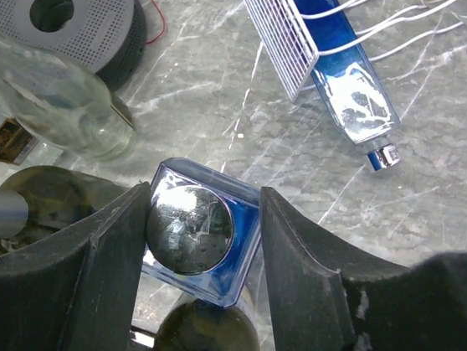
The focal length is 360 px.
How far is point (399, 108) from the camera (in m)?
0.453
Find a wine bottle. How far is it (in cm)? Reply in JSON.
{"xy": [59, 100], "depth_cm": 30.2}
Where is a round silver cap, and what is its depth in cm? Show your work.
Position in the image: (189, 220)
Edges: (189, 186), (189, 274)
Size in the image = 274 - 186 = 88 px
True size: about 3.3 cm
Depth = focal length * true size / size in the image = 360 * 3.3 / 88 = 13.5 cm
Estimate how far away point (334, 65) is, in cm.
39.0
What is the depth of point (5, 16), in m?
0.431
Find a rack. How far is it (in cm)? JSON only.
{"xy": [278, 20], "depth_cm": 37.4}
